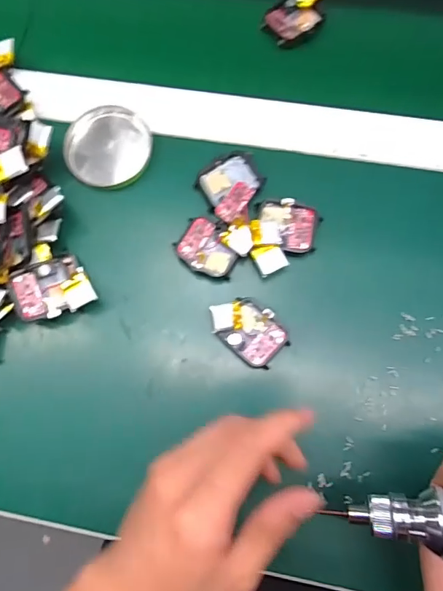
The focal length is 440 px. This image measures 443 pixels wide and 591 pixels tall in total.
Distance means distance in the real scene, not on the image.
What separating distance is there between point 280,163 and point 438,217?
12.5 centimetres

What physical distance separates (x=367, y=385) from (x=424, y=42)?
334 mm

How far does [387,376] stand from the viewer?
0.314 meters

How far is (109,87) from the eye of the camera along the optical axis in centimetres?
36.2

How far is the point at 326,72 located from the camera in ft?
1.632

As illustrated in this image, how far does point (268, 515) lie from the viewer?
21.2 centimetres

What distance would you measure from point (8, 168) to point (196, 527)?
25.4 cm

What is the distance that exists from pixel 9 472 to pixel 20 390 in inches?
2.23

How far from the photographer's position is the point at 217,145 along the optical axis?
35.0 cm

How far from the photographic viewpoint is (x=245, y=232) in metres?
0.317

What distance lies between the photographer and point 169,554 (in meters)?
0.199

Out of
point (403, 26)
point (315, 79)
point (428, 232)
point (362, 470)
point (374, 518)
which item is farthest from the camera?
point (315, 79)

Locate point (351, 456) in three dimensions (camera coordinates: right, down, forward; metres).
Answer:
(0.087, 0.109, 0.302)

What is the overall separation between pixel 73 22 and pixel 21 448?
0.388 meters

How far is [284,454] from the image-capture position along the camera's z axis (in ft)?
0.821

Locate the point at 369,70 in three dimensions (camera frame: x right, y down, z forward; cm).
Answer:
(15.0, -23.2, 47.5)

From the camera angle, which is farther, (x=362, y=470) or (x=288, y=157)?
(x=288, y=157)

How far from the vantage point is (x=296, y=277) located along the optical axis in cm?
33.2

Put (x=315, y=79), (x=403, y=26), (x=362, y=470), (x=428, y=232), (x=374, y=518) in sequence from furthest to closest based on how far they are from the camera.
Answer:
(x=315, y=79), (x=403, y=26), (x=428, y=232), (x=362, y=470), (x=374, y=518)

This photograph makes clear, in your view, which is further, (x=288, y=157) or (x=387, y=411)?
(x=288, y=157)

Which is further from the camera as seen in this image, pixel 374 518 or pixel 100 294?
pixel 100 294

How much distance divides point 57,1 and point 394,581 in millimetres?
525

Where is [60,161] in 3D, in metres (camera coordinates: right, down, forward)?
(-0.126, -0.104, 0.340)
